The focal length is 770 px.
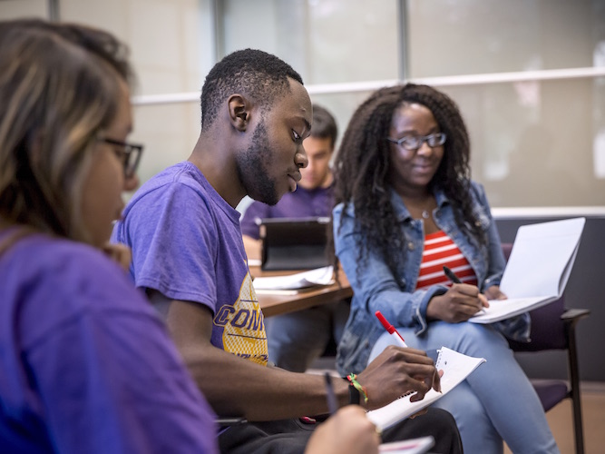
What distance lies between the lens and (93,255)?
2.34 feet

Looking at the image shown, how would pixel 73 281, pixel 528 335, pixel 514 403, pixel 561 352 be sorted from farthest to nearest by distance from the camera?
1. pixel 561 352
2. pixel 528 335
3. pixel 514 403
4. pixel 73 281

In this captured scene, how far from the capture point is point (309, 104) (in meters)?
1.62

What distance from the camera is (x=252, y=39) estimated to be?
5.00 m

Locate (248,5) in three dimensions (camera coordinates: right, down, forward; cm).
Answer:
(-35, -143, 496)

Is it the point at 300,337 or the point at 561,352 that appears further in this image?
the point at 561,352

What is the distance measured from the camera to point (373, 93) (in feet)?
8.97

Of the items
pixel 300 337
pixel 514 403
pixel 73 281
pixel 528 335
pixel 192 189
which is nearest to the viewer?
pixel 73 281

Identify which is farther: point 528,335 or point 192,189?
point 528,335

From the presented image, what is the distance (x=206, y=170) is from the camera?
1510mm

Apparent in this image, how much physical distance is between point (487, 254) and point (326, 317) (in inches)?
36.3

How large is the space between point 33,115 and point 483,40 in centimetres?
413

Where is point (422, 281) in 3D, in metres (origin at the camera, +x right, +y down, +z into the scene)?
(0.38, 0.17, 2.43)

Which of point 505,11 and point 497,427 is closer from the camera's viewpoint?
point 497,427

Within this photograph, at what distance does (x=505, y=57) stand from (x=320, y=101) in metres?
1.15

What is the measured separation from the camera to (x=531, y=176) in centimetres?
448

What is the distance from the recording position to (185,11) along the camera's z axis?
16.9 ft

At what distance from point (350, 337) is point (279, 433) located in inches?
38.0

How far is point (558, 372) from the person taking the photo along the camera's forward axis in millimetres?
4322

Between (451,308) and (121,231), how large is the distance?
3.53ft

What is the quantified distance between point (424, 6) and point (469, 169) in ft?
7.20

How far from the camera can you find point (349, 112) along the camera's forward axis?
4.81m

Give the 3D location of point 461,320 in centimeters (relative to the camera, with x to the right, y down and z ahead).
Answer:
(45, 26, 217)
